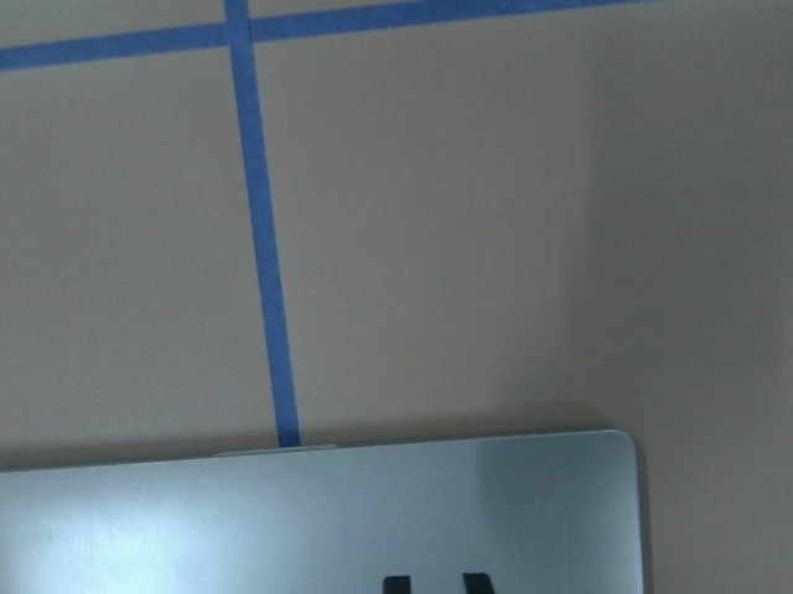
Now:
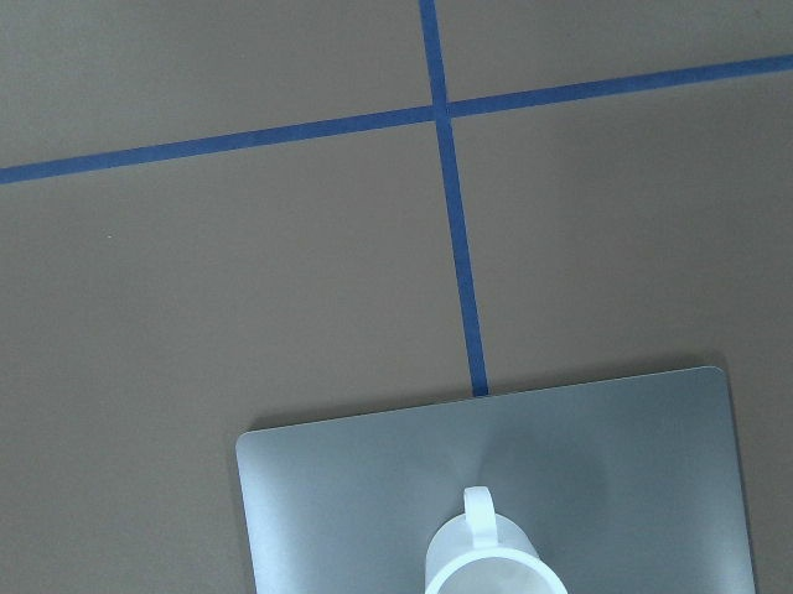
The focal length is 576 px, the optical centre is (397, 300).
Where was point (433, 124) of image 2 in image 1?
[226, 50]
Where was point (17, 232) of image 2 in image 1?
out of view
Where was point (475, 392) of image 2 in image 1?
[281, 441]
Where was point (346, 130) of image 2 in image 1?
[102, 52]
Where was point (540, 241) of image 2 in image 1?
[381, 234]
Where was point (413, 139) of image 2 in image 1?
[200, 69]
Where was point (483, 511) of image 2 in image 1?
out of view
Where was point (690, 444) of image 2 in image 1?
[573, 532]
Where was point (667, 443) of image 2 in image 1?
[540, 528]
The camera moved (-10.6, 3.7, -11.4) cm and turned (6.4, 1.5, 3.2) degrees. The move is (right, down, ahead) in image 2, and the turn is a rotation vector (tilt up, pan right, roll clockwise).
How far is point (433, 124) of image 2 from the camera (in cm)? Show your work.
Match in image 1: (226, 50)
Lens distortion: small
With the camera's turn undone = (226, 50) rotated by (-6.4, -1.5, -3.2) degrees = (205, 131)
Disparity in x = 205 - 433 = -228 px
Pixels from centre = 205 - 397 = -192 px
Depth = (focal length × move right - pixels from centre × move ahead) / disparity = (576 × (-10.6) - (-192) × (-11.4)) / (-228) = (-6105.6 - 2188.8) / (-228) = -8294.4 / (-228) = 36.4 cm
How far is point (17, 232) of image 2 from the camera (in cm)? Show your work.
Match in image 1: out of view, so can't triangulate
Depth ≈ 37.3 cm
